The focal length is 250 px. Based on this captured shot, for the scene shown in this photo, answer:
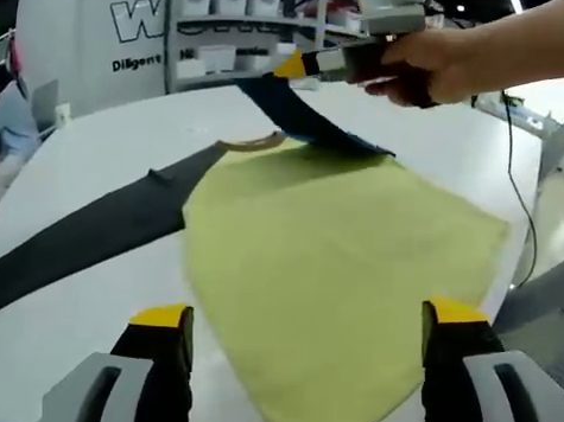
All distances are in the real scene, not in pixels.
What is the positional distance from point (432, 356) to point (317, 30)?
279.8 centimetres

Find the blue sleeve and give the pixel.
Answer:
[298, 121]

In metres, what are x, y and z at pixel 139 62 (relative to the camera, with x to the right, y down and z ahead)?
(-1.489, -1.443, 1.915)

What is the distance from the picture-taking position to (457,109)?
1.080 meters

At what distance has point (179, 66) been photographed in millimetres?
1729

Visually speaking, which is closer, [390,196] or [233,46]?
[390,196]

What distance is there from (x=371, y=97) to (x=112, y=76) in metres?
2.421

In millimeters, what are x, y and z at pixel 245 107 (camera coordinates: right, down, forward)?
(-113, -303, 694)

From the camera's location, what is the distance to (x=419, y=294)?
0.606 ft

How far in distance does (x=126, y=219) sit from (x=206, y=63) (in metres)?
2.280

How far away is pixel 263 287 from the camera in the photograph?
0.197 metres

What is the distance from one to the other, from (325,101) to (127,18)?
237.4 cm

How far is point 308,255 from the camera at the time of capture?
228mm

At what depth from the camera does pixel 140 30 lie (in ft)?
5.650

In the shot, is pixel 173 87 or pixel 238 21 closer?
pixel 173 87

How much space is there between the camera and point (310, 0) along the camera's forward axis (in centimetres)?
235.6

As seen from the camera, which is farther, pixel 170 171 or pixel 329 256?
pixel 170 171

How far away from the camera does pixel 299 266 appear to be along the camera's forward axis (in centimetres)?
21.7
